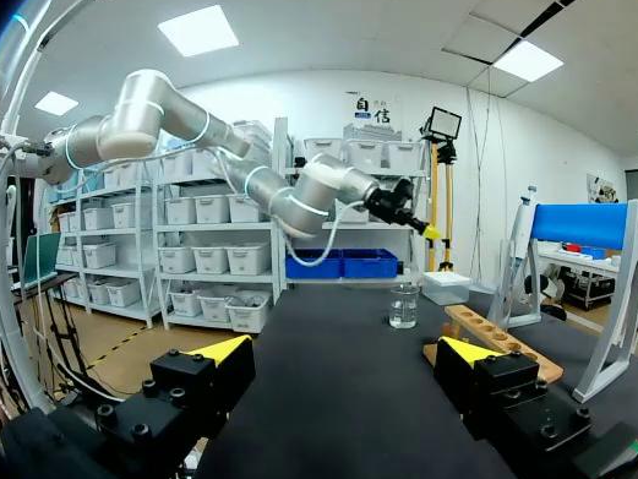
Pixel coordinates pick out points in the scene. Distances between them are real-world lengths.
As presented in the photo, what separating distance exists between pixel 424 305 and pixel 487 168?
2.54m

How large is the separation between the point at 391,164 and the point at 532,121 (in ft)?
7.99

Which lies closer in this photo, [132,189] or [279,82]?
[132,189]

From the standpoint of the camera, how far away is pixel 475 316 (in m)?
0.32

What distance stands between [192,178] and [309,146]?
1.01 m

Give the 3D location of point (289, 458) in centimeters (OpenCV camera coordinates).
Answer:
(-3.7, 21.6, 18.7)

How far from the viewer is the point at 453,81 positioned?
2252 mm

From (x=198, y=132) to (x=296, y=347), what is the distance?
1.828ft

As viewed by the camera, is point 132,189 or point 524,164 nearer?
point 132,189

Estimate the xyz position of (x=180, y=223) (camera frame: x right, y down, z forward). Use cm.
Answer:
(-123.2, -14.9, 205.6)

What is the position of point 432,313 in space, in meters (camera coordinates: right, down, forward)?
(0.278, 0.181, 0.573)

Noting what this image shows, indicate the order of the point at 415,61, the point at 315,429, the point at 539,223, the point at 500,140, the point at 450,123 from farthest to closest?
the point at 500,140 → the point at 415,61 → the point at 450,123 → the point at 539,223 → the point at 315,429

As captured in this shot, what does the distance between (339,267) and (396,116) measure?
5.472ft

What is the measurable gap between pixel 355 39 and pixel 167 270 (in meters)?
2.66

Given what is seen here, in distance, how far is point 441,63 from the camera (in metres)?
1.96

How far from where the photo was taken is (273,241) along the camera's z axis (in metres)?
1.96

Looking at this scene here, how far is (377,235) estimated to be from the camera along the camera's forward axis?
246.7 cm

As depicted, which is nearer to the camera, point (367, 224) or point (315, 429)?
point (315, 429)

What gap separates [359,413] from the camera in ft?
0.84

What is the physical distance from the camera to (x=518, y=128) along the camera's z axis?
90.30 inches

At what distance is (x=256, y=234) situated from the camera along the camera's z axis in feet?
8.19

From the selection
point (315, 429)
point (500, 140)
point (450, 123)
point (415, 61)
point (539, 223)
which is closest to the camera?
point (315, 429)

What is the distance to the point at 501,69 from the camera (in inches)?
67.28
